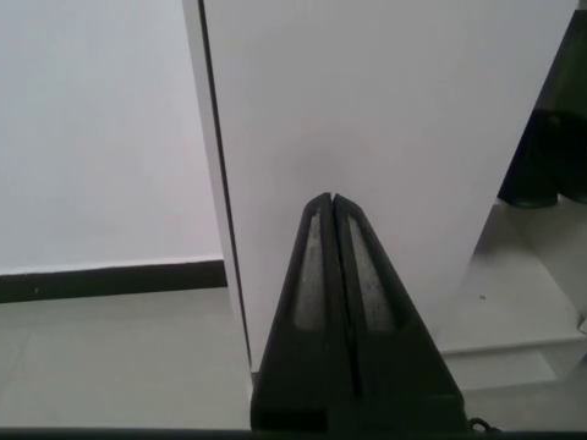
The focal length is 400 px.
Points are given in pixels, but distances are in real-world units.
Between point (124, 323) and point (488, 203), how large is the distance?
548mm

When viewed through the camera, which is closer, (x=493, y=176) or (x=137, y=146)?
(x=493, y=176)

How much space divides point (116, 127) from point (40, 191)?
0.15m

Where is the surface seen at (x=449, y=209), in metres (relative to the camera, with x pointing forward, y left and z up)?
(0.303, -0.118, 0.008)

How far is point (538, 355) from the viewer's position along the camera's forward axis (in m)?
0.56

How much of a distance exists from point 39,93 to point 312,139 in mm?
369

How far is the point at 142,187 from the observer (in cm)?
54.1

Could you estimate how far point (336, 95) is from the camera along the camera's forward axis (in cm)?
23.0

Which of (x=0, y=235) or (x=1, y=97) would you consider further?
(x=0, y=235)

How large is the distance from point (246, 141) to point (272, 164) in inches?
0.92

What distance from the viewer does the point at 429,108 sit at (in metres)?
0.24

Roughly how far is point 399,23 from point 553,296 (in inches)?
18.18

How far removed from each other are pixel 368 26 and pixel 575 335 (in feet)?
1.52

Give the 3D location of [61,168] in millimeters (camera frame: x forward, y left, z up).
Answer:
(512, 293, 66)

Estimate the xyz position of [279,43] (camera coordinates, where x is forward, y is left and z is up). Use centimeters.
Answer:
(20.7, 0.7, 9.1)

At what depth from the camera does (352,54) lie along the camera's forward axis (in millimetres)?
216

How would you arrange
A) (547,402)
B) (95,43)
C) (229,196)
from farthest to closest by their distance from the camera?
(547,402) → (95,43) → (229,196)

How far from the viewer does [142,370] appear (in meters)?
0.57

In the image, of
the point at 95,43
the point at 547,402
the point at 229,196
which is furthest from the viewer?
the point at 547,402

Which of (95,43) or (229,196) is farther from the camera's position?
(95,43)

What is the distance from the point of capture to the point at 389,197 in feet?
0.94

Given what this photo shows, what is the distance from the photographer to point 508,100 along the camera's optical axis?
0.812 ft

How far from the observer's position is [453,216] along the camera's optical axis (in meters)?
0.31
